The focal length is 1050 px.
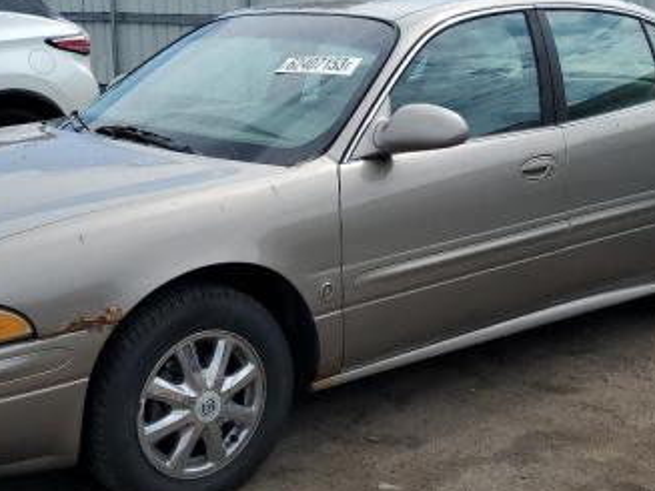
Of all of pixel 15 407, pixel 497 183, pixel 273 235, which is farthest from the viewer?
pixel 497 183

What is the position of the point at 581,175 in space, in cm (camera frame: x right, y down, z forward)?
(101, -28, 425)

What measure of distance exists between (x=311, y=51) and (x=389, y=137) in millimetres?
627

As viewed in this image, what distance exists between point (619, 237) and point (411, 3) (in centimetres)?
132

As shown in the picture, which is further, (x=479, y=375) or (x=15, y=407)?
(x=479, y=375)

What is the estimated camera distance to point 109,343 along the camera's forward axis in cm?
296

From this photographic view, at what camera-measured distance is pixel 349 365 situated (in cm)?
364

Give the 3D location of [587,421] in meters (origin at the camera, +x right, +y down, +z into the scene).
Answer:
(0.98, 0.67, 4.02)

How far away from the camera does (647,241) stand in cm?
464

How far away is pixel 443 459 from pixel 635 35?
2231 millimetres

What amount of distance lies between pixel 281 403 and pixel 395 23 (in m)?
1.50

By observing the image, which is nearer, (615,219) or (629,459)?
(629,459)

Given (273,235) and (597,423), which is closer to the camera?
(273,235)

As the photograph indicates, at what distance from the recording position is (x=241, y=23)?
14.6 ft

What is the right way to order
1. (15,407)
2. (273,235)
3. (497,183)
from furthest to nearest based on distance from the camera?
(497,183) > (273,235) > (15,407)

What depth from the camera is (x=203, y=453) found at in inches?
129

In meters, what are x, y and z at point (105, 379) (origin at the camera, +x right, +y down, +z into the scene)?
(-0.63, 0.38, 2.95)

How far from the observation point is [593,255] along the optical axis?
173 inches

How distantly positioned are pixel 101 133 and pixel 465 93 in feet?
4.56

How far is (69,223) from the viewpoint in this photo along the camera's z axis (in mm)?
2959

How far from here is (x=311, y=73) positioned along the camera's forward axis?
3841mm

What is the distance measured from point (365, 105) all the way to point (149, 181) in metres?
0.83

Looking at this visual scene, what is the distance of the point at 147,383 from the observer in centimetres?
304
